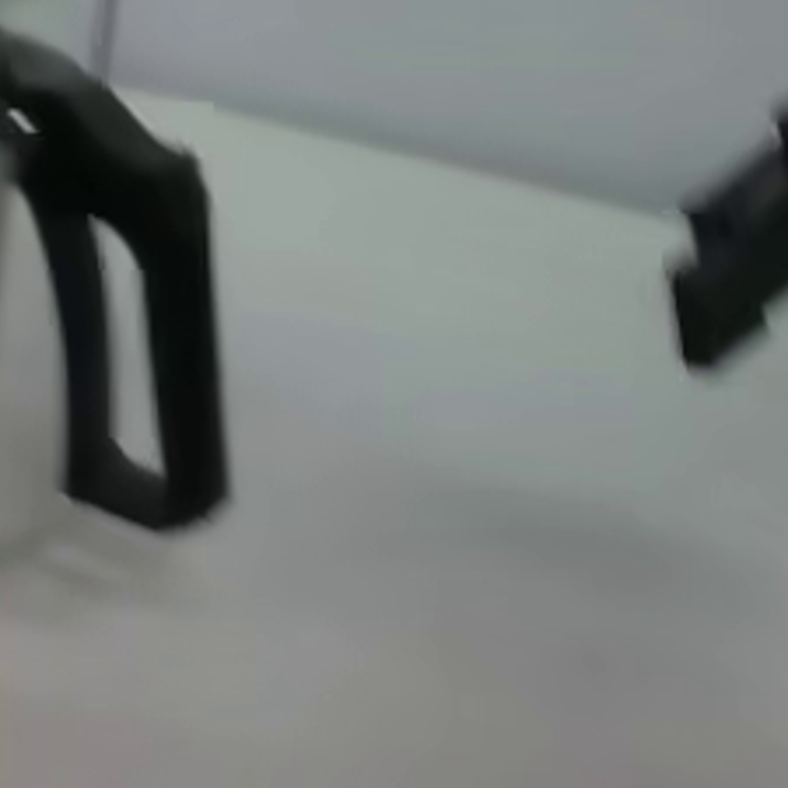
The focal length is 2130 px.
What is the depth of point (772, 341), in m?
0.748
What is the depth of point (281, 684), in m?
0.487
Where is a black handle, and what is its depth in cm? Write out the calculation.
Position in the image: (92, 169)
Opposite edges: (88, 74), (169, 529)
Size in pixels = sqrt((169 - 88)^2 + (529 - 74)^2) = 462 px
Actual size ≈ 10.9 cm
Depth = focal length * actual size / size in pixels = 2130 * 10.9 / 462 = 50.3 cm
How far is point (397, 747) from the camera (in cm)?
46.9
